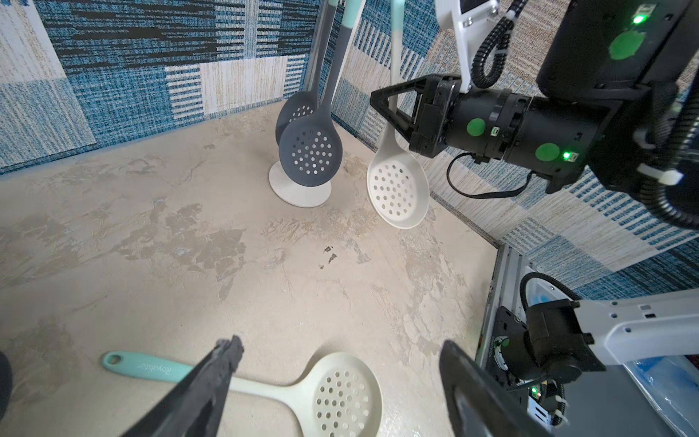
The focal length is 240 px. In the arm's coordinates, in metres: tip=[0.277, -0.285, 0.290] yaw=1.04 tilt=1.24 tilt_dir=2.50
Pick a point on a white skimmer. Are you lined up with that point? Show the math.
White skimmer: pixel (397, 188)
Going straight down, the gripper lands at: (268, 421)
Offset right in the picture: about 0.107 m
Offset up in the picture: about 0.210 m
Picture right, in the arm's axes = (cos(yaw), sin(yaw)) = (cos(1.04), sin(1.04)) = (0.506, 0.862)
Picture up, in the arm's axes = (-sin(yaw), cos(yaw)) = (-0.862, 0.506)
Move = offset right * picture right + offset up * picture up = 0.107 * (0.506, 0.862) + 0.210 * (-0.862, 0.506) = (-0.127, 0.198) m
New position = tip + move = (0.277, -0.285) + (-0.127, 0.198) = (0.150, -0.087) m
Length of the move = sqrt((-0.127)^2 + 0.198^2) = 0.235 m
Lined up (within 0.02 m)? 0.235 >= 0.02, so no
